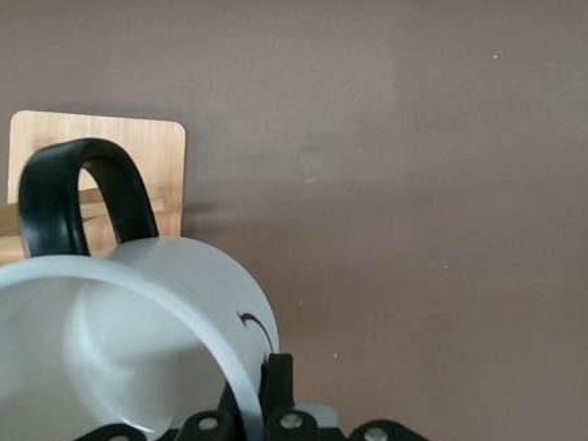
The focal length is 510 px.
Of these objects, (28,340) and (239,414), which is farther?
(28,340)

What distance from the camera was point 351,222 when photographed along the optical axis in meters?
0.514

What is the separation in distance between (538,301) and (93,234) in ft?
1.517

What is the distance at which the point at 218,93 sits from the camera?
486mm

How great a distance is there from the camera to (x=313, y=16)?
19.08 inches

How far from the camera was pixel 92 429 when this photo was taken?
194 mm

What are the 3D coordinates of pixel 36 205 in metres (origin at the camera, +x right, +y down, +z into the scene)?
(-0.067, -0.004, 0.131)

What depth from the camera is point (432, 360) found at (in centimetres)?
54.1

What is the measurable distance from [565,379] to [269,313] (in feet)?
1.626

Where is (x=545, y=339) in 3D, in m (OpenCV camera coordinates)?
(0.270, 0.127, 0.550)

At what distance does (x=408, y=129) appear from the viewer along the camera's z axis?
1.665 feet

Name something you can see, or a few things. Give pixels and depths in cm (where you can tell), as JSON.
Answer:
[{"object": "black handle", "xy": [82, 192]}, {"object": "cup", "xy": [68, 395], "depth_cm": 18.8}]

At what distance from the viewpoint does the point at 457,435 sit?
1.817 ft

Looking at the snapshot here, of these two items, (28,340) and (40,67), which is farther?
(40,67)

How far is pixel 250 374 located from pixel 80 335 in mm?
92

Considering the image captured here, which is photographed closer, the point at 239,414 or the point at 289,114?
the point at 239,414

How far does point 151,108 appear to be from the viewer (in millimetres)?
481

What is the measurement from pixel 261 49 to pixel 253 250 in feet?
0.645
